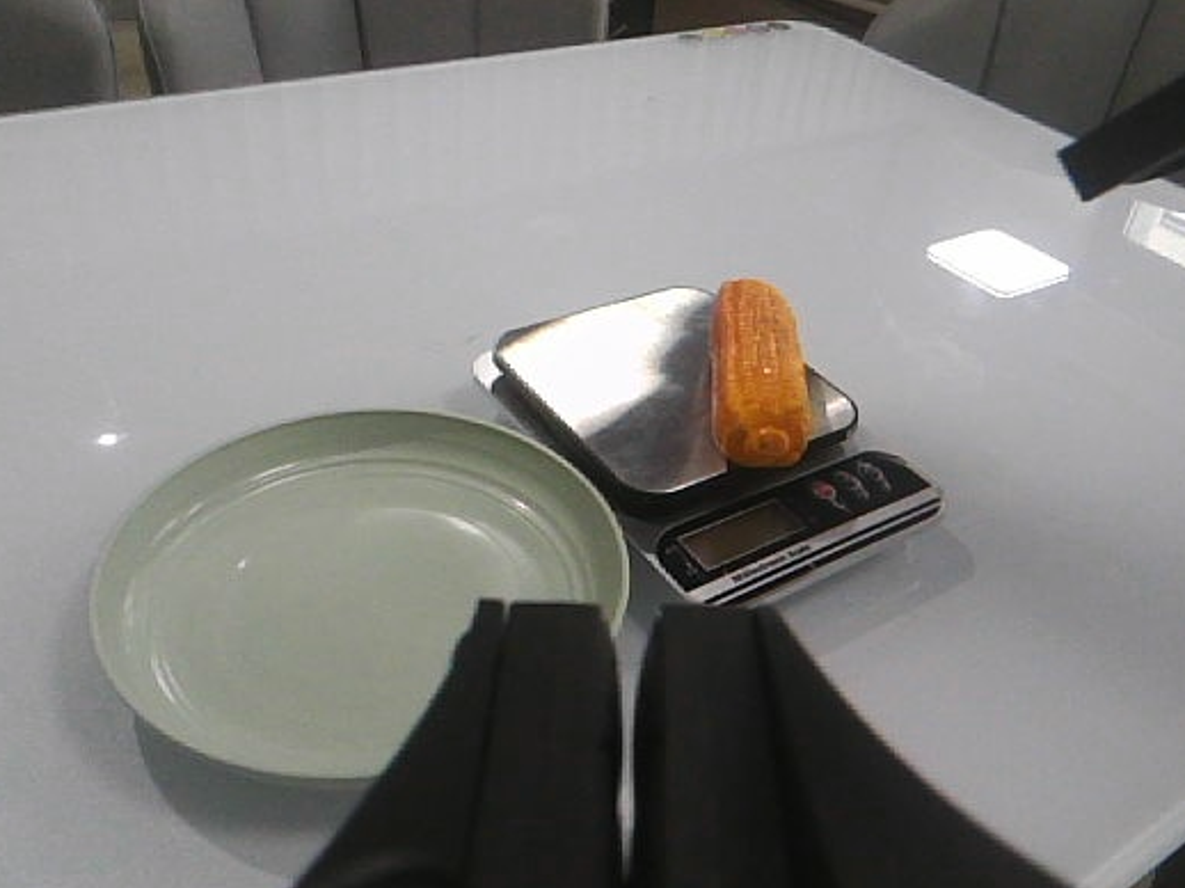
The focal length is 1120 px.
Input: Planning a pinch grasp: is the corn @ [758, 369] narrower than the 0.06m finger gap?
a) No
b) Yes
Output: b) Yes
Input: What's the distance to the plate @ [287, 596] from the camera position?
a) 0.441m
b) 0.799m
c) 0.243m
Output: a) 0.441m
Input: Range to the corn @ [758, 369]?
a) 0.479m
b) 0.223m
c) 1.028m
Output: a) 0.479m
